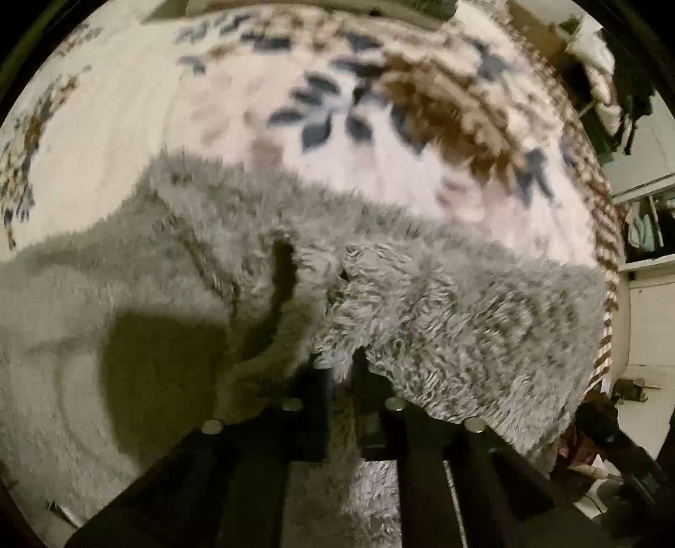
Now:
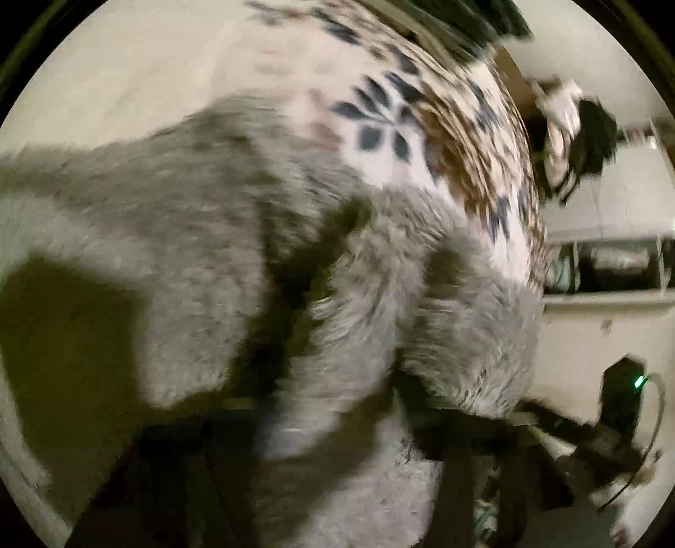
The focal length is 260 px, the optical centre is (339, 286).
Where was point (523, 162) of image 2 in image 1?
[560, 107]
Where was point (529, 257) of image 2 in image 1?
[590, 217]
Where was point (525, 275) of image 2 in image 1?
[587, 240]
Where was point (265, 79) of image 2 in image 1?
[199, 124]
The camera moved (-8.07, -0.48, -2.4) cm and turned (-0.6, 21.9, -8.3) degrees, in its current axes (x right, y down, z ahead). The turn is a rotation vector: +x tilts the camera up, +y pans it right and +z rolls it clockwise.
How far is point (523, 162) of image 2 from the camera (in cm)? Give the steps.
Same point in image 1: (560, 107)
Lens distortion: too large to triangulate
Estimated depth ≈ 40.9 cm
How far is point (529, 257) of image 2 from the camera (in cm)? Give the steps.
Same point in image 1: (590, 217)
Lens distortion: too large to triangulate
Estimated depth ≈ 37.3 cm
